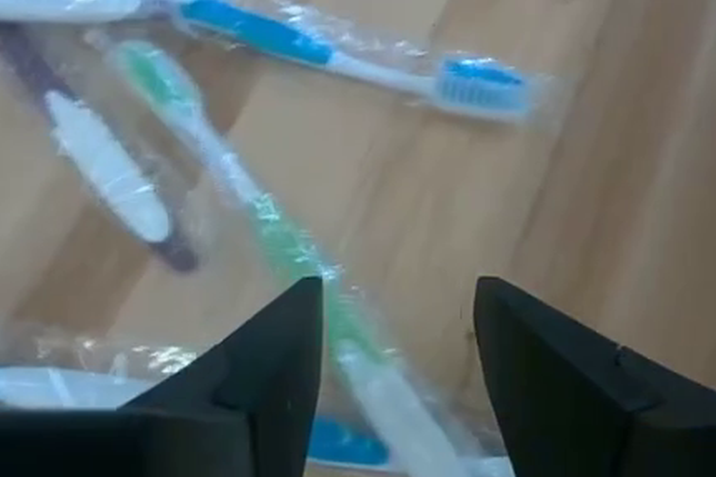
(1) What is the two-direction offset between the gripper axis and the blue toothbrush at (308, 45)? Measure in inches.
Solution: 1.1 left; 1.6 up
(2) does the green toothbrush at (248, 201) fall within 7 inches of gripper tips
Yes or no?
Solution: Yes
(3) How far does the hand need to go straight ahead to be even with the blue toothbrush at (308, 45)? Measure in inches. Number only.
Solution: 3.6
